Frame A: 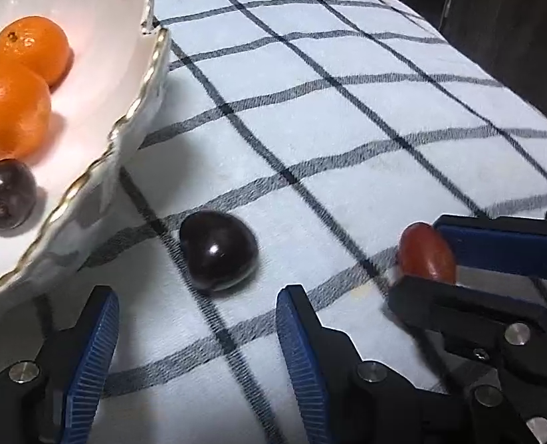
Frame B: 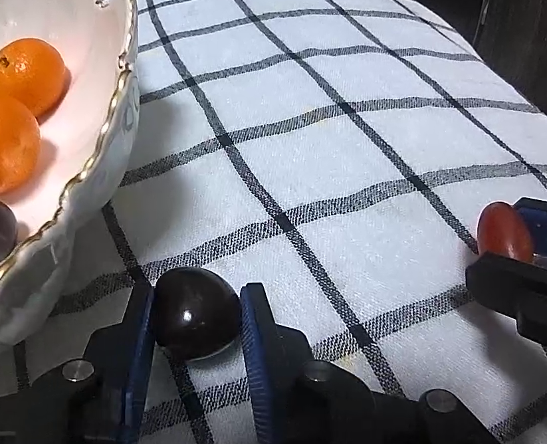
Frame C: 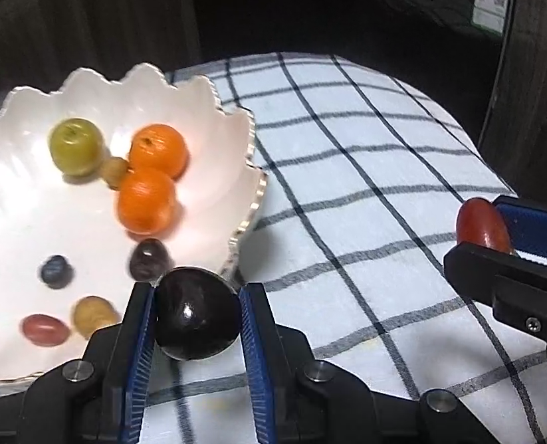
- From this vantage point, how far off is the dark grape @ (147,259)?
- 229 millimeters.
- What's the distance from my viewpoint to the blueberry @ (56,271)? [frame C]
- 232 millimeters.
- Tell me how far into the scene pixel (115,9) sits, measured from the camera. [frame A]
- 165 millimeters.
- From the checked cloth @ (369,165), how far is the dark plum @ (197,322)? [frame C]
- 244 millimeters.
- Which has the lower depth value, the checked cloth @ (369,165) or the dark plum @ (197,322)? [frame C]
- The dark plum.
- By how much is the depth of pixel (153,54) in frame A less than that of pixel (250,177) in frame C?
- 120 millimeters.
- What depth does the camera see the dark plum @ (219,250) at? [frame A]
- 131 millimeters.
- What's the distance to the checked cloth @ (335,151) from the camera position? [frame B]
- 178 millimeters.
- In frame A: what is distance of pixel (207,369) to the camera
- 126 millimeters.
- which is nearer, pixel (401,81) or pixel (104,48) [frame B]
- Pixel (104,48).
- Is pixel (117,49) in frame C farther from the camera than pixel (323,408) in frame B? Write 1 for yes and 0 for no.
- 1
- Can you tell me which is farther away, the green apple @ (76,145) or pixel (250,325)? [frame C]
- The green apple @ (76,145).
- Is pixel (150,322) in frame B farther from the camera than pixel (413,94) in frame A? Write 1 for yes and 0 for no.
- 0
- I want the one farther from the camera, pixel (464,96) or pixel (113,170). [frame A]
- Pixel (464,96).
